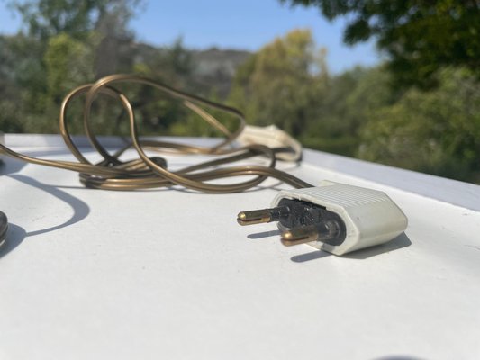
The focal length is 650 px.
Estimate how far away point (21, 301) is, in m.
0.166
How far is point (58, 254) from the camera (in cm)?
19.4
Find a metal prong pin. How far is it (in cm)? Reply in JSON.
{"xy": [262, 215], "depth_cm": 19.8}
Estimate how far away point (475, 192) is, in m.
0.262
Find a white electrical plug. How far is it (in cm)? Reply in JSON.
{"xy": [333, 218], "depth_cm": 19.2}
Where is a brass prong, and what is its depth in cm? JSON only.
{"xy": [299, 236], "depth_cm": 18.1}
